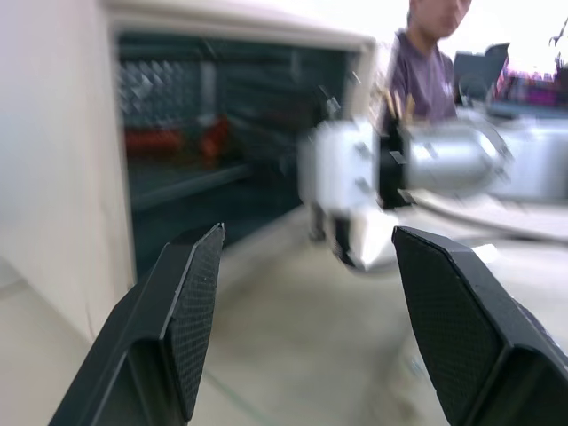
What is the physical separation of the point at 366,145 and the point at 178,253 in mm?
169

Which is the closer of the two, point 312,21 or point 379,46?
point 312,21

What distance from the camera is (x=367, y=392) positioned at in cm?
20.8

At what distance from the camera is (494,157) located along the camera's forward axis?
0.771ft

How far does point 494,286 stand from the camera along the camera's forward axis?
68mm

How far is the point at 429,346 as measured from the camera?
7.9cm

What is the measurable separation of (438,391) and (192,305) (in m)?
0.056

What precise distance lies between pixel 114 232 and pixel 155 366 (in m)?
0.115

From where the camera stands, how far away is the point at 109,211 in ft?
0.509

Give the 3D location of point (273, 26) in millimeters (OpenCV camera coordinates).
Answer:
(-6, -101, 186)

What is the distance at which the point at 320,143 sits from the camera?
21.7 cm

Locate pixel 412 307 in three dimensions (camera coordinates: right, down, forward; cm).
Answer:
(3.3, 2.4, 9.0)

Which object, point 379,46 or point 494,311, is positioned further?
point 379,46

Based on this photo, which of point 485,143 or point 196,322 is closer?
point 196,322

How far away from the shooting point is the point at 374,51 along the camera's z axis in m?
0.309

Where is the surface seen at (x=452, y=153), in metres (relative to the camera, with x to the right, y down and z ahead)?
(0.113, -0.041, 0.235)

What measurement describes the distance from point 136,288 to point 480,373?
0.217 ft

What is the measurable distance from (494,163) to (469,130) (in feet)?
0.093

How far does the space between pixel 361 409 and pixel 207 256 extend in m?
0.164

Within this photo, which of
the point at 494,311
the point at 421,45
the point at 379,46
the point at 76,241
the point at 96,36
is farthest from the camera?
the point at 421,45

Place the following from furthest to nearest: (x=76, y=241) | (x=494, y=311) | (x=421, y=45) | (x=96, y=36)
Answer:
1. (x=421, y=45)
2. (x=76, y=241)
3. (x=96, y=36)
4. (x=494, y=311)

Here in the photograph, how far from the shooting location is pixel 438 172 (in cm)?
23.7

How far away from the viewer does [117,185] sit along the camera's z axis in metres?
0.154
